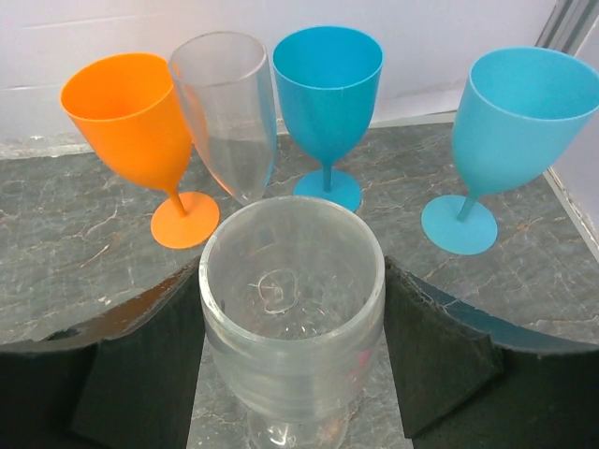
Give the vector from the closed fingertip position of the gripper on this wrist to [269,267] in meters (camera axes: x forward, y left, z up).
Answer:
(0.007, 0.011, -0.001)

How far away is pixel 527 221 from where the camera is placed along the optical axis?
0.37 meters

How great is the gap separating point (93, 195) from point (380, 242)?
0.33 m

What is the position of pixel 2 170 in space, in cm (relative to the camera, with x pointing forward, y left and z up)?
(45.3, 37.2, 6.9)

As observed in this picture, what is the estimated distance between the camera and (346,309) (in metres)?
0.16

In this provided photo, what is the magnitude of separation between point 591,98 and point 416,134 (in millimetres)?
228

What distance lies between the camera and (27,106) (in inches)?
16.19

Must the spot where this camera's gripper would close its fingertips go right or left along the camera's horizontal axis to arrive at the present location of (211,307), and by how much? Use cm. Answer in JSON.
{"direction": "left", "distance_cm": 2.5}

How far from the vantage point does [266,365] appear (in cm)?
11.0

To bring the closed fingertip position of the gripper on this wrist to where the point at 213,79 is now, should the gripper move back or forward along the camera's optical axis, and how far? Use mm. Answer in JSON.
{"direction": "forward", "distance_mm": 70}

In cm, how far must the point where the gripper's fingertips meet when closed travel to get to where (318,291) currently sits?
2.2

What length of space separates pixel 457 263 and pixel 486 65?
17.7cm

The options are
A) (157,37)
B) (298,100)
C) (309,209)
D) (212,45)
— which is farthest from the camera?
(157,37)

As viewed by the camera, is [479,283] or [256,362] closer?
[256,362]

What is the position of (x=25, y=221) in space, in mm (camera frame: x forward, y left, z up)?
(404, 306, 5)

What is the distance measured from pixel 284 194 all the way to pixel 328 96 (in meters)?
0.17

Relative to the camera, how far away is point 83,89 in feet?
0.90

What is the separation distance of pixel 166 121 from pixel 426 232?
26.1cm

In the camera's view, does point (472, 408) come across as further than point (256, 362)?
No

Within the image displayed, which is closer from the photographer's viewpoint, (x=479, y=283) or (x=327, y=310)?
(x=327, y=310)

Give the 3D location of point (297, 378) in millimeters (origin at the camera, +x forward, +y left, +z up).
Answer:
(112, 1, -47)

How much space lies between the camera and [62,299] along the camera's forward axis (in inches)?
13.60

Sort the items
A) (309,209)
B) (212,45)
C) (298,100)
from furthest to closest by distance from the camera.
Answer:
(298,100) > (212,45) > (309,209)

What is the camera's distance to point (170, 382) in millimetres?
95

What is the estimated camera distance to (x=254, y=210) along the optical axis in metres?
0.14

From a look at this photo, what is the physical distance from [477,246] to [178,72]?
1.003 feet

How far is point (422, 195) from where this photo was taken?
0.40m
